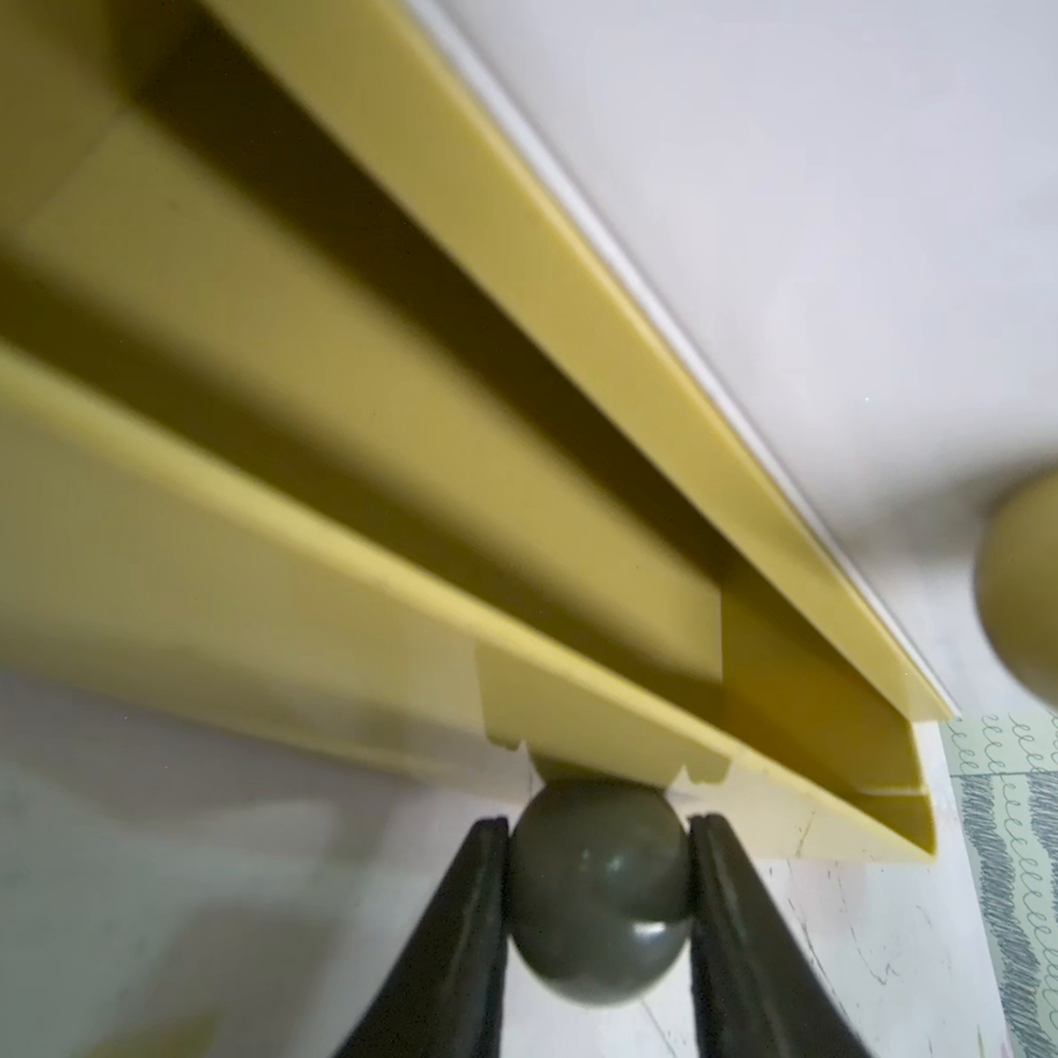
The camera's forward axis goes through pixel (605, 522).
Input: If the camera's axes are x right, y down, z forward, what are the coordinates of the dark grey ball knob relative to the camera, in inches?
Output: (0.0, 1.6, 3.1)
